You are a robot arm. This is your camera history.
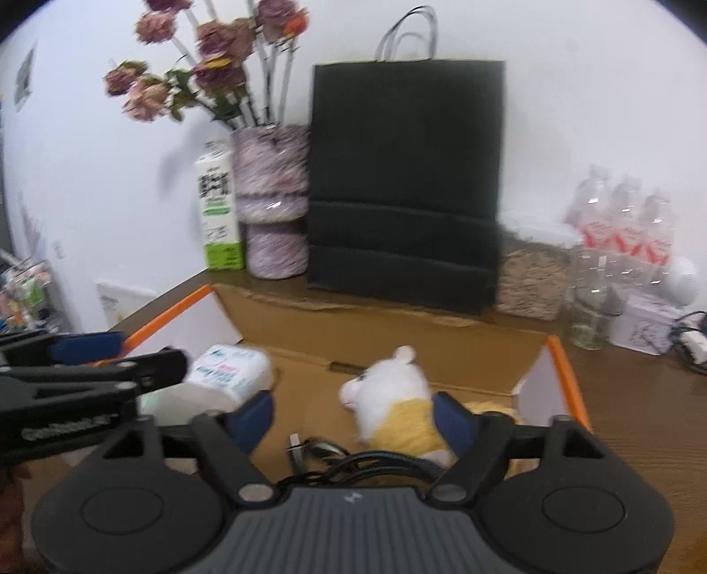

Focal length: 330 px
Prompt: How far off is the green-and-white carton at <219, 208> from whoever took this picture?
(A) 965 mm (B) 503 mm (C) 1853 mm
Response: B

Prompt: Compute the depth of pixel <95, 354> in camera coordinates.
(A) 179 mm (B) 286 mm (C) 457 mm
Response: A

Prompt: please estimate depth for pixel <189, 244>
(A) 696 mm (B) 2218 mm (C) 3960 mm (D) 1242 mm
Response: A

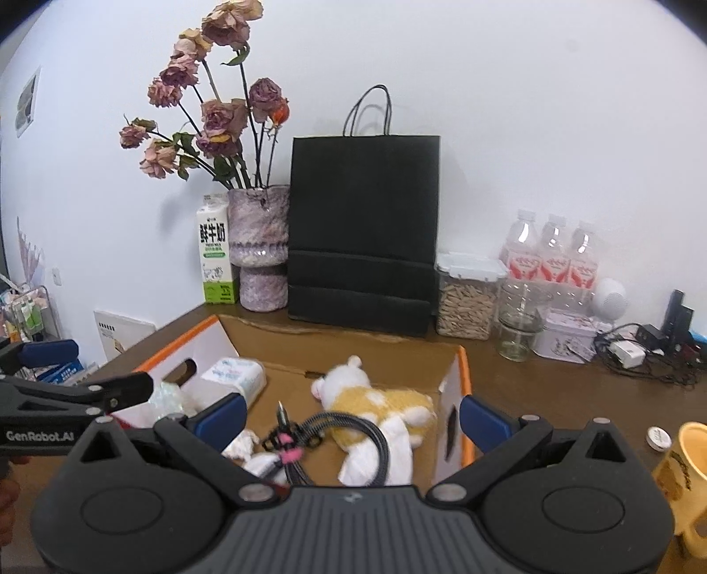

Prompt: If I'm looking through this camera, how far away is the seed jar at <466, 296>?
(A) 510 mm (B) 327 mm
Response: A

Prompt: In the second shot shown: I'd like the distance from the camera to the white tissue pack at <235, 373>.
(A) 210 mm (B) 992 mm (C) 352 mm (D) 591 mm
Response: C

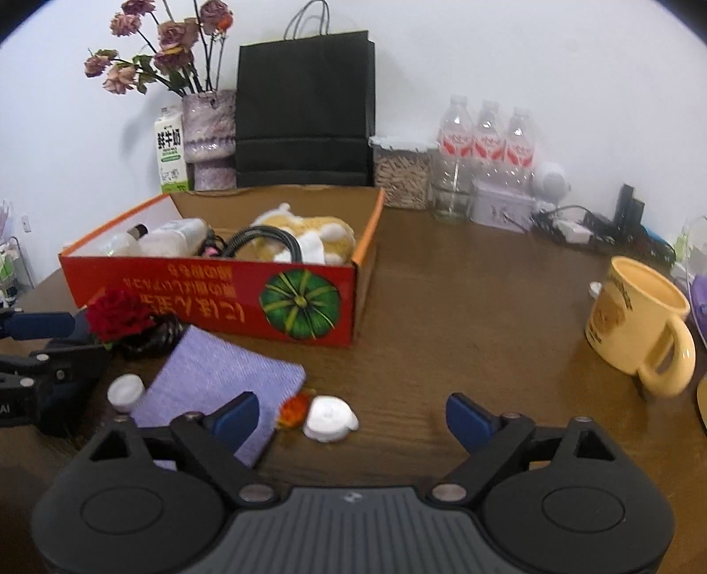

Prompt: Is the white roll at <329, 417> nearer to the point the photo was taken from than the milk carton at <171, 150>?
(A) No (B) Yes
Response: B

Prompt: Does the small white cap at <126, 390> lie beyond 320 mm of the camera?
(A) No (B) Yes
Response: A

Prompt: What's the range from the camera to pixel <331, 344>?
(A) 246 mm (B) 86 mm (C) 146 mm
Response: A

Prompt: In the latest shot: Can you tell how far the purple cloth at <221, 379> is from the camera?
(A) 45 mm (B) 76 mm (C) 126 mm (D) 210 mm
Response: D

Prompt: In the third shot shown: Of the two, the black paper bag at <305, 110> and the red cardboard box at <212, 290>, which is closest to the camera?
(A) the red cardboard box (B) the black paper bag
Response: A

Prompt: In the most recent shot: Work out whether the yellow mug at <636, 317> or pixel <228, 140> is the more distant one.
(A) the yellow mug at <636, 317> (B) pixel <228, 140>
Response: B

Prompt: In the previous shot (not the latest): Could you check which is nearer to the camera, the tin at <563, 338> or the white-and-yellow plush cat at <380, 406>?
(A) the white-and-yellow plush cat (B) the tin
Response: A

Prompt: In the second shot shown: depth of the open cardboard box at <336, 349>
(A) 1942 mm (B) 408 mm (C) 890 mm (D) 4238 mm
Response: B

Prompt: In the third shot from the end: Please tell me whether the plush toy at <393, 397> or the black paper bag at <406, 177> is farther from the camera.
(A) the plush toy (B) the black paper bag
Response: B

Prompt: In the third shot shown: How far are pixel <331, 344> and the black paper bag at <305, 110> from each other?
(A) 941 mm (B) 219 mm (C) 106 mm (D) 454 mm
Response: D

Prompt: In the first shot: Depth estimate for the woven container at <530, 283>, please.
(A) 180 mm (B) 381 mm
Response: B

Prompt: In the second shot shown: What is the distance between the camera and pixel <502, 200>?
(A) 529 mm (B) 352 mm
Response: A

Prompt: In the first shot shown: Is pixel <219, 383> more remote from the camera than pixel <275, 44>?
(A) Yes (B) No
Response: B

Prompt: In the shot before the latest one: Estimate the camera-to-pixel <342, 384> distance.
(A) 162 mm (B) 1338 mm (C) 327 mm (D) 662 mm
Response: C

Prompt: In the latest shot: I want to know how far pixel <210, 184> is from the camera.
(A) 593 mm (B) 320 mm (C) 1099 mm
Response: A

